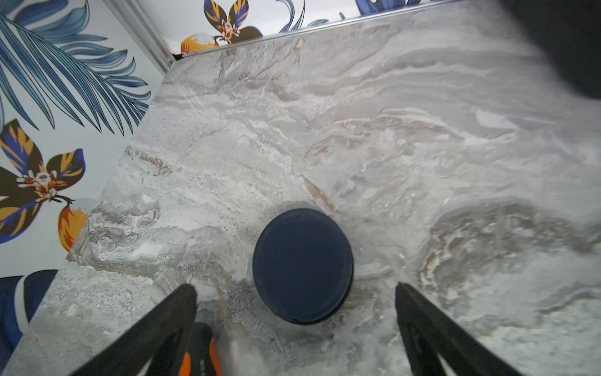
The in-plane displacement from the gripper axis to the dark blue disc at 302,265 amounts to 5 mm to the right and 39 mm down.
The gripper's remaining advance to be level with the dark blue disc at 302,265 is 51 mm.
